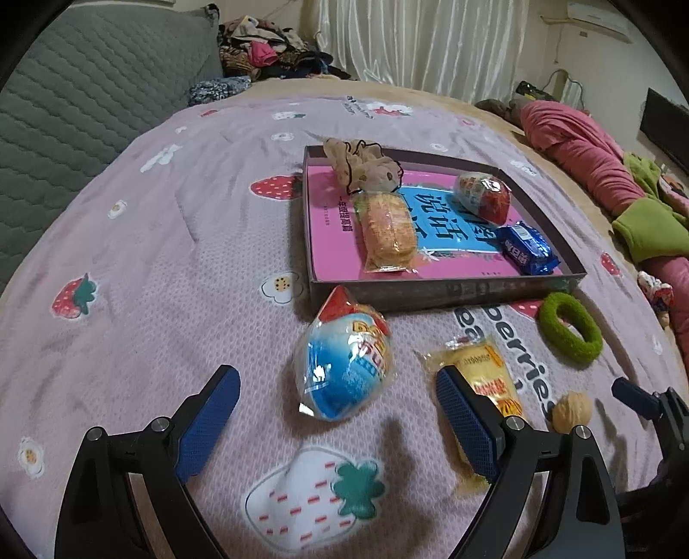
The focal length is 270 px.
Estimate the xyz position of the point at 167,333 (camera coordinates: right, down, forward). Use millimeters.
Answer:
(-119, 27, 154)

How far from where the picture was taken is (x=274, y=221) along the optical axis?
0.790 ft

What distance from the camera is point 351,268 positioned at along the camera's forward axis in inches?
8.30

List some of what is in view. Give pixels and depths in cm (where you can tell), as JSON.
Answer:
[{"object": "tray", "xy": [431, 293], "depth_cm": 18.3}, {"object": "beige fabric scrunchie", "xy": [366, 166], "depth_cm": 24.8}, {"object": "clear-wrapped golden bread bar", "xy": [388, 232]}, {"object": "red-and-white wrapped egg-shaped sweet", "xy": [485, 196], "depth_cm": 25.1}, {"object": "blue foil biscuit packet", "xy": [530, 247], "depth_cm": 21.7}]

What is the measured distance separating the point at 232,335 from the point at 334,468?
0.337ft

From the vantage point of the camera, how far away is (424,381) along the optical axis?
15.5cm

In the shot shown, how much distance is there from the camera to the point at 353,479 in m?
0.109

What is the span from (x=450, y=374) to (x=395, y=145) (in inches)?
15.18

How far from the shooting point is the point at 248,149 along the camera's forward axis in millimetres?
339

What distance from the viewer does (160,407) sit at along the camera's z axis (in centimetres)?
12.2

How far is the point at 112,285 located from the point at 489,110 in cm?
191.0

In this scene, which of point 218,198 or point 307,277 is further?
point 218,198

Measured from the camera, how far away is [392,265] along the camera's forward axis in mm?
205

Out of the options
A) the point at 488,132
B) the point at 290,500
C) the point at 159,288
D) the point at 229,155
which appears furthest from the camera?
the point at 488,132

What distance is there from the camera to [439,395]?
10.9cm

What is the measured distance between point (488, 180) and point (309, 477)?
12.58 inches

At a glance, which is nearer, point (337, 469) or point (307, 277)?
point (337, 469)

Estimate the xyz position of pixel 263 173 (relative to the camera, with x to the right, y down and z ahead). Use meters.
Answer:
(-0.095, -0.150, 0.297)
